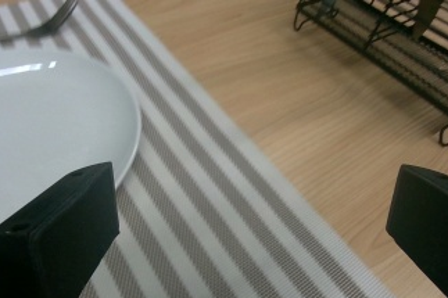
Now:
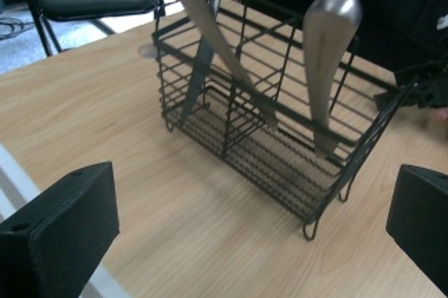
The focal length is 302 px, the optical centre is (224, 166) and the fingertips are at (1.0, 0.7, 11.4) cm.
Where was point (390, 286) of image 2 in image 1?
out of view
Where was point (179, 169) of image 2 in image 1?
[307, 63]
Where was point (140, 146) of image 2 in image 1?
[267, 38]
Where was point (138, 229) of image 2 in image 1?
[268, 104]
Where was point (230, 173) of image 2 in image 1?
[362, 74]
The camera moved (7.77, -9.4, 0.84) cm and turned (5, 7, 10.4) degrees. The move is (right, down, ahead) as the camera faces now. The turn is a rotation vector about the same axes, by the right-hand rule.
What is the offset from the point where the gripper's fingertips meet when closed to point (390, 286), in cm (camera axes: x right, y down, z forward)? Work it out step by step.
Same point in image 1: out of view, so can't triangulate
Depth by eye ≈ 25.6 cm
Right of the camera = (x - centre x) · depth / focal length = (390 - 224) · 25.6 / 302 = 14.1 cm
Down from the camera = (y - centre y) · depth / focal length = (286 - 166) · 25.6 / 302 = 10.2 cm
Offset = (right, down, depth) - fingertips = (14.1, 10.2, 25.6) - (1.0, 0.7, 11.4) = (13.1, 9.5, 14.2) cm
Would closing now pinch that exact spot? no
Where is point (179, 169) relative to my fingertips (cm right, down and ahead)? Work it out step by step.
Same point in image 1: (307, 63)
Lens distortion: small
With the camera's turn undone = (307, 63) rotated by (-5, -7, -10.4) degrees = (250, 84)
Parallax in y = 84 - 169 = -85 px
Pixels from centre = 84 - 166 = -82 px
Depth = (focal length · move down - pixels from centre · move ahead) / parallax = (302 · (-9.4) - (-82) · 0.84) / (-85) = (-2838.8 - (-68.88)) / (-85) = -2769.92 / (-85) = 32.6 cm
Right of the camera = (x - centre x) · depth / focal length = (179 - 224) · 32.6 / 302 = -4.9 cm
Down from the camera = (y - centre y) · depth / focal length = (169 - 166) · 32.6 / 302 = 0.3 cm
Offset = (right, down, depth) - fingertips = (-4.9, 0.3, 32.6) - (1.0, 0.7, 11.4) = (-5.9, -0.4, 21.2) cm
Would closing now pinch that exact spot? no
